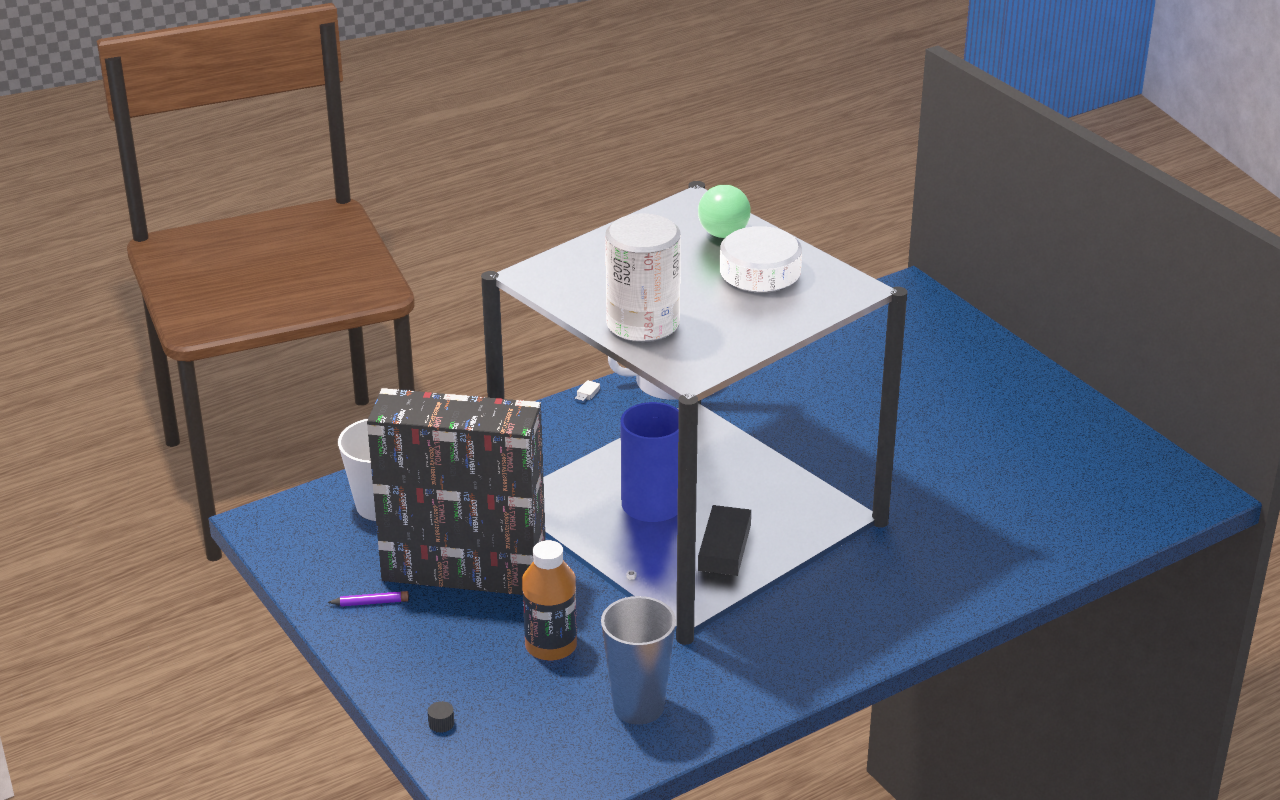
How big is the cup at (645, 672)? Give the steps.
True size ≈ 12.5 cm
Edge pixels: (635, 596), (652, 721)
Apparent size = √((652 - 635)² + (721 - 596)²) = 126 px
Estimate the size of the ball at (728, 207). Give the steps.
True size ≈ 5.5 cm
Edge pixels: (700, 222), (746, 198)
Apparent size = √((746 - 700)² + (222 - 198)²) = 52 px
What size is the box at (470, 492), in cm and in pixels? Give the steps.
True size ≈ 17.7 cm
Edge pixels: (373, 484), (543, 499)
Apparent size = √((543 - 373)² + (499 - 484)²) = 171 px
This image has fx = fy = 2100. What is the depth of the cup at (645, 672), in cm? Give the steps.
Depth = focal length · true size / apparent size = 2100 · 12.5 / 126 = 208.3 cm
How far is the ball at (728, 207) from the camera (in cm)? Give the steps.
Depth = focal length · true size / apparent size = 2100 · 5.5 / 52 = 222.1 cm
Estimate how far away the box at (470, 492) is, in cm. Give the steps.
Depth = focal length · true size / apparent size = 2100 · 17.7 / 171 = 217.4 cm
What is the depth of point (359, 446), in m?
2.365
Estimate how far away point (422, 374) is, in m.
4.293
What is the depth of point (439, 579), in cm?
225.3
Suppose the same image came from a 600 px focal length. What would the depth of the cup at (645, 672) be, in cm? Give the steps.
Depth = focal length · true size / apparent size = 600 · 12.5 / 126 = 59.5 cm
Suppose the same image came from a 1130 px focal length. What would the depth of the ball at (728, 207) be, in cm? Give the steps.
Depth = focal length · true size / apparent size = 1130 · 5.5 / 52 = 119.5 cm
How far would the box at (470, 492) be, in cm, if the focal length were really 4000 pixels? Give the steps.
Depth = focal length · true size / apparent size = 4000 · 17.7 / 171 = 414.0 cm
